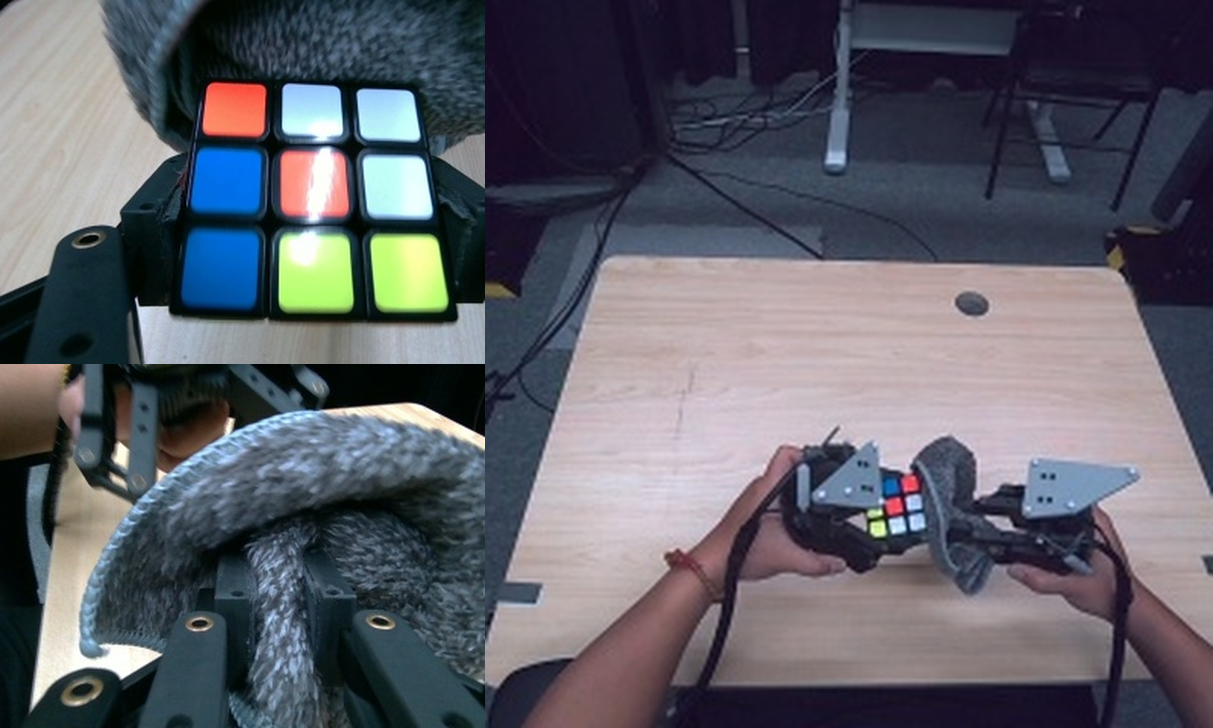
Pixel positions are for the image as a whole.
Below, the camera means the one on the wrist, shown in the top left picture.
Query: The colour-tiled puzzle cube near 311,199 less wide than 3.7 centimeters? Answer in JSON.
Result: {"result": false}
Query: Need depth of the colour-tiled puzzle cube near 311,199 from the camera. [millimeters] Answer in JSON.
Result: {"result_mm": 77}
